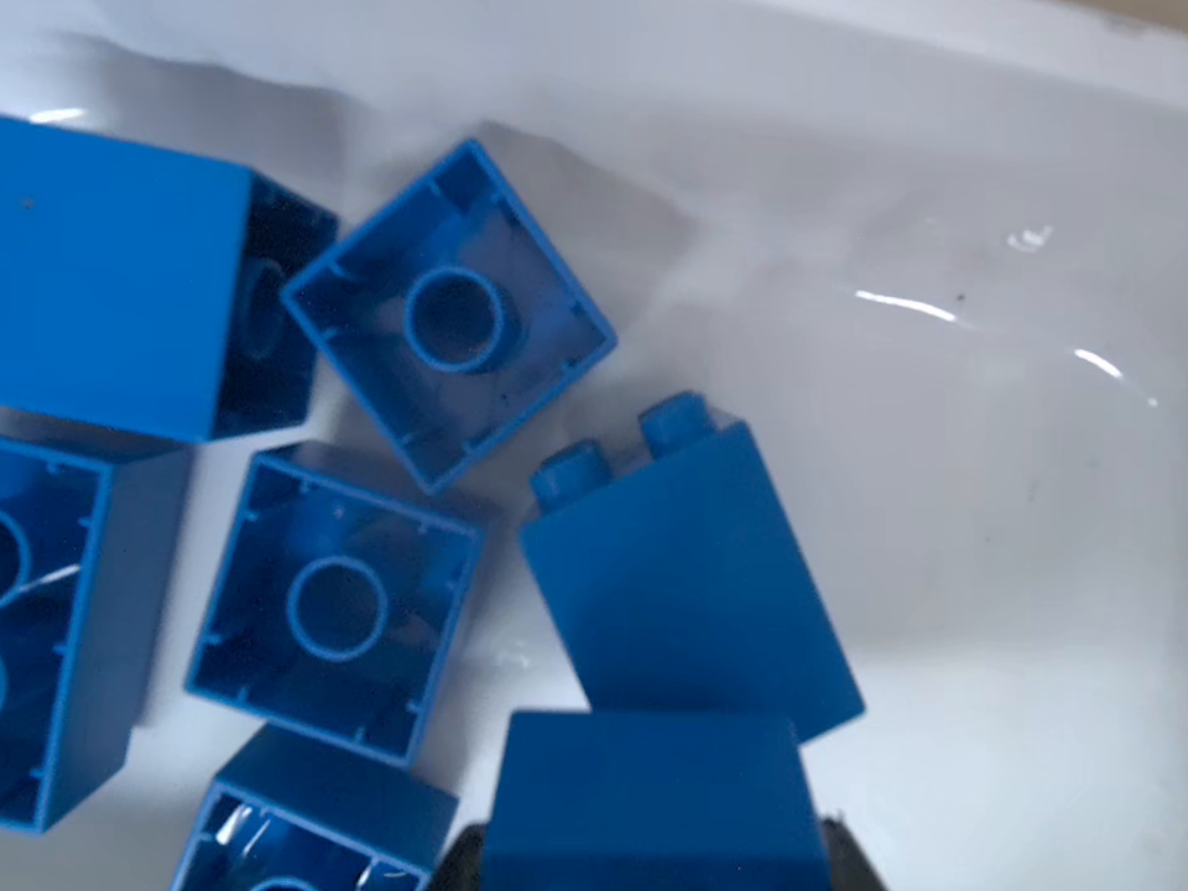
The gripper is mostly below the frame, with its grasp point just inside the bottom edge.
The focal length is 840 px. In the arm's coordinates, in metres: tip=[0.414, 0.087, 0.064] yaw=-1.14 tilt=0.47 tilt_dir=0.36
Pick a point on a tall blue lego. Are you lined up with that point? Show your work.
Tall blue lego: pixel (12, 514)
Spot straight below the gripper: (659, 888)
Offset right in the picture ~ -0.087 m
Offset up in the picture ~ 0.038 m
Picture right, in the arm's axes = (cos(yaw), sin(yaw)) = (cos(-1.14), sin(-1.14)) = (0.418, -0.909)
Picture up, in the arm's axes = (-sin(yaw), cos(yaw)) = (0.909, 0.418)
Move = offset right * picture right + offset up * picture up = -0.087 * (0.418, -0.909) + 0.038 * (0.909, 0.418) = (-0.002, 0.095) m
Target = tip + move = (0.414, 0.087) + (-0.002, 0.095) = (0.412, 0.182) m
Distance to move = sqrt((-0.002)**2 + 0.095**2) = 0.095 m
Lined up (within 0.02 m)? 0.095 >= 0.02, so no
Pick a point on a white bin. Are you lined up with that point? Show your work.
White bin: pixel (886, 214)
Spot straight below the gripper: (659, 888)
Offset right in the picture ~ 0.032 m
Offset up in the picture ~ 0.078 m
Picture right, in the arm's axes = (cos(yaw), sin(yaw)) = (cos(-1.14), sin(-1.14)) = (0.418, -0.909)
Picture up, in the arm's axes = (-sin(yaw), cos(yaw)) = (0.909, 0.418)
Move = offset right * picture right + offset up * picture up = 0.032 * (0.418, -0.909) + 0.078 * (0.909, 0.418) = (0.084, 0.004) m
Target = tip + move = (0.414, 0.087) + (0.084, 0.004) = (0.498, 0.091) m
Distance to move = sqrt(0.084**2 + 0.004**2) = 0.084 m
Lined up (within 0.02 m)? 0.084 >= 0.02, so no
